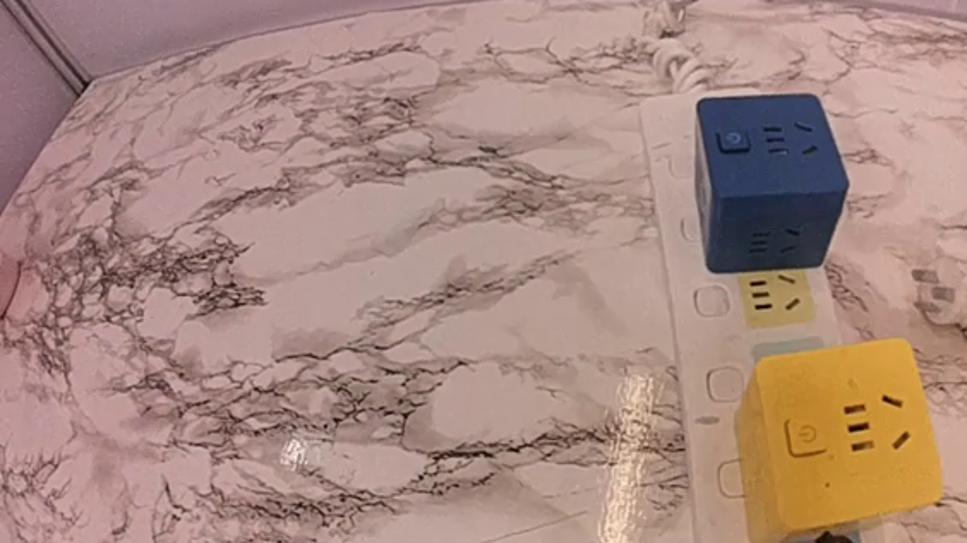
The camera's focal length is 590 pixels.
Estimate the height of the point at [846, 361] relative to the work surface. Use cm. ~9.0 cm
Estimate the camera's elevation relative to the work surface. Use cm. ~27.1 cm
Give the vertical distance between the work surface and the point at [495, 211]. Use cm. ~0.0 cm
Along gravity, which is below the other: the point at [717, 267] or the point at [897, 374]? the point at [717, 267]
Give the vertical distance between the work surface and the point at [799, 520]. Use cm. ~8.8 cm
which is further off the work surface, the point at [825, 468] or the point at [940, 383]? the point at [825, 468]
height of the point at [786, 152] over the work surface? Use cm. ~8.9 cm
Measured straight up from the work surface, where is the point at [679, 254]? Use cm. ~2.9 cm
